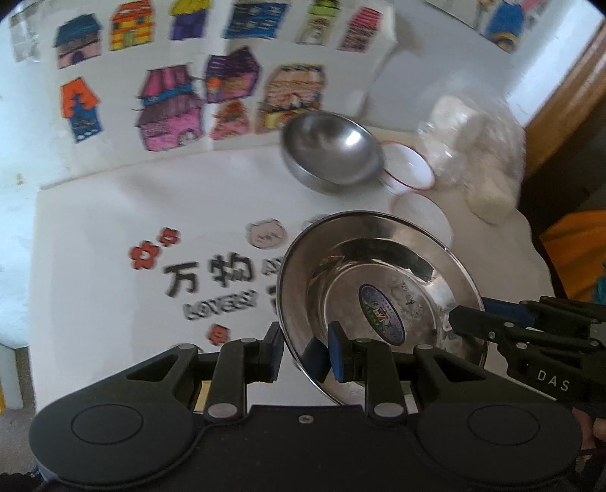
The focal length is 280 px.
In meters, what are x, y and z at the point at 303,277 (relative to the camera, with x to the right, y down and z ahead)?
(-0.001, 0.011, 0.166)

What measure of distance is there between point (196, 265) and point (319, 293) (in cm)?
14.0

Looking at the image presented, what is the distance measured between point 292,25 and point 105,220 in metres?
0.279

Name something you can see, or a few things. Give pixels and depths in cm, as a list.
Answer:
- table [113,226]: 24.5 cm

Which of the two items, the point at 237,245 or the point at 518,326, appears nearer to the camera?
the point at 518,326

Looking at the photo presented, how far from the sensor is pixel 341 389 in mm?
135

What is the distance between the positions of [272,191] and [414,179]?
0.194 meters

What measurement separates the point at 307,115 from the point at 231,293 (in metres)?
0.223

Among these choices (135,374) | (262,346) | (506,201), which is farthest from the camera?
(506,201)

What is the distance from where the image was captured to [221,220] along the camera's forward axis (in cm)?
28.2

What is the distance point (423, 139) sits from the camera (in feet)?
1.143

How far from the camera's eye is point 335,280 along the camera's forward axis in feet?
0.593

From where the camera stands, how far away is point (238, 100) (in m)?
0.274

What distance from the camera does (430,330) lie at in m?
0.179

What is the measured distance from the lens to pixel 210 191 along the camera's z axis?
11.61 inches

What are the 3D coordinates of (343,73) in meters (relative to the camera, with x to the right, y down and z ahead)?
(0.047, -0.225, 0.286)

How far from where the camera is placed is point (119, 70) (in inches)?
6.96

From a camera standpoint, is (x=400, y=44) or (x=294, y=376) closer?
(x=294, y=376)
